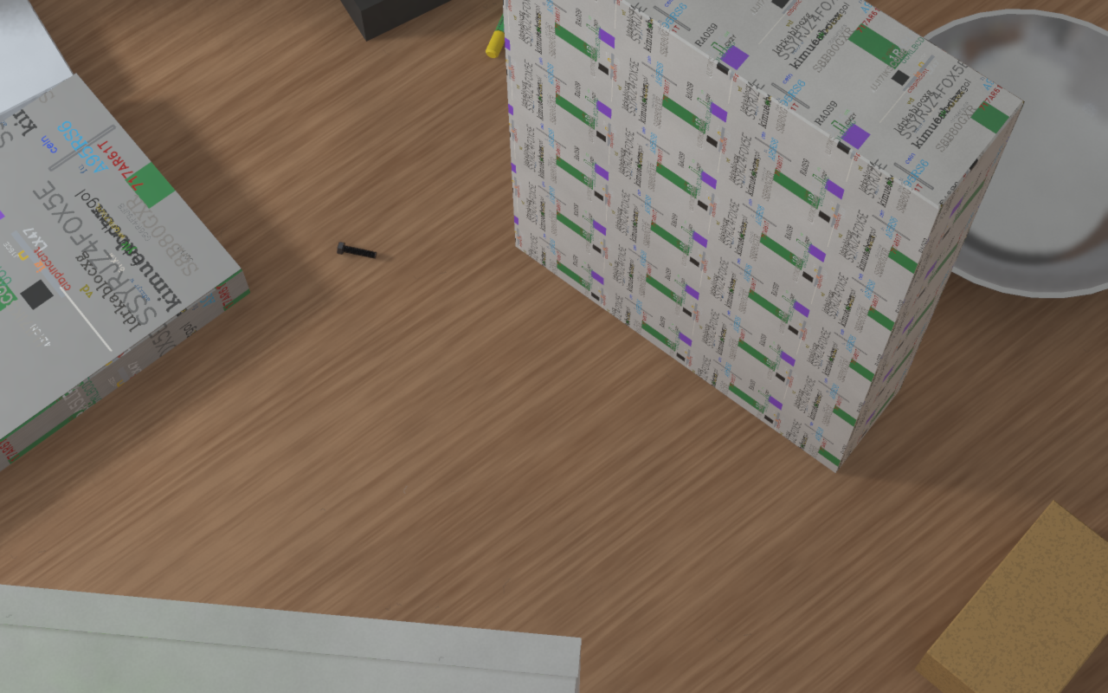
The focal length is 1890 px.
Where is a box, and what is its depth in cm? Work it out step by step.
Pixel: (753, 188)
Edges: (504, 18), (941, 294)
Span in the image = √((941 − 504)² + (294 − 18)²) = 517 px
Real span ≈ 22.2 cm
Distance = focal length × real span / span in the image = 1890 × 22.2 / 517 = 81.2 cm
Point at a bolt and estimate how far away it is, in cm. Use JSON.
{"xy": [355, 250], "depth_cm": 97.4}
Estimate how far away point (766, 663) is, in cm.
89.1
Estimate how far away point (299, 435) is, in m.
0.938
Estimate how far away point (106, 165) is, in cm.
96.9
